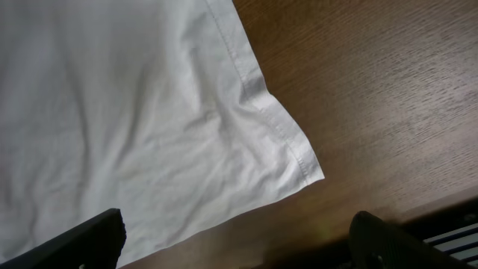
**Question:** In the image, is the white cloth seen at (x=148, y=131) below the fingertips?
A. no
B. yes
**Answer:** A

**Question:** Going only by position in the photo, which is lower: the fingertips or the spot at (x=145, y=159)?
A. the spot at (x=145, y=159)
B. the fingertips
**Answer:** B

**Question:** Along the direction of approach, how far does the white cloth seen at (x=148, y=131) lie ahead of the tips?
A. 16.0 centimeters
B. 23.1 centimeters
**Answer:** A

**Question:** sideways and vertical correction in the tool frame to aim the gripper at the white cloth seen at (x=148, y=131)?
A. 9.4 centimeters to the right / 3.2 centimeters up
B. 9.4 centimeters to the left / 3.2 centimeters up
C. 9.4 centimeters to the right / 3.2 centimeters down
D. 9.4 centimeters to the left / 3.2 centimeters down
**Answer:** D

